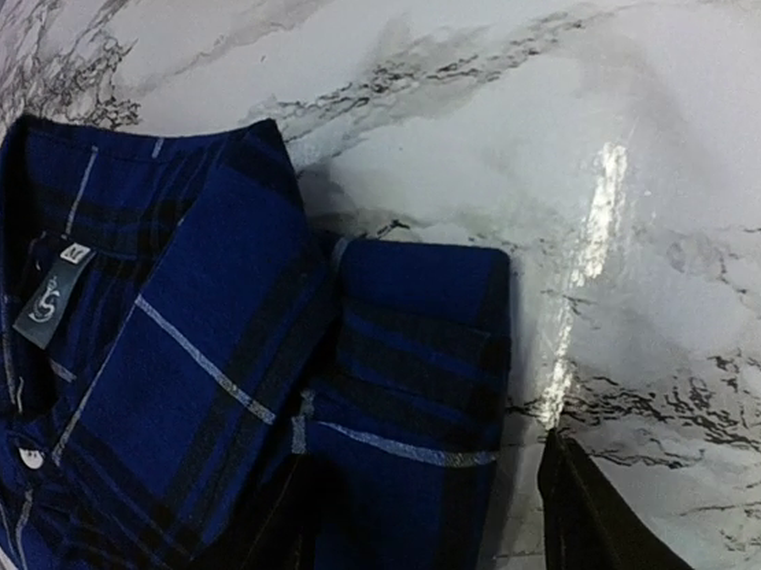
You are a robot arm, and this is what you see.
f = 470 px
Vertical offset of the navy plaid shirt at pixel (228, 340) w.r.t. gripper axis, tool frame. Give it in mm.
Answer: Up 24 mm.
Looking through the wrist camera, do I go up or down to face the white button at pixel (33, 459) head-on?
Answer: Down.
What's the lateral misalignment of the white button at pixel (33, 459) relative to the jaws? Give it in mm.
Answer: Left 123 mm.
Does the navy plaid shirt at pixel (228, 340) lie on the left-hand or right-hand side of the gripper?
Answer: Left.
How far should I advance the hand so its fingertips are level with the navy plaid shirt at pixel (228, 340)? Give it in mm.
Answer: About 17 mm.
